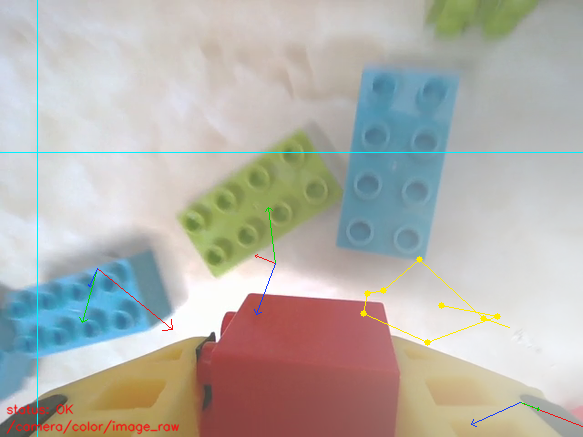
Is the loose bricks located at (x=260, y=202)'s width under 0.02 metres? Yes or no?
no

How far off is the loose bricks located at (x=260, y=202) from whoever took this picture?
About 0.142 metres from the camera.

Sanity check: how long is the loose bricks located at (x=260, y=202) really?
My estimate is 0.063 metres.

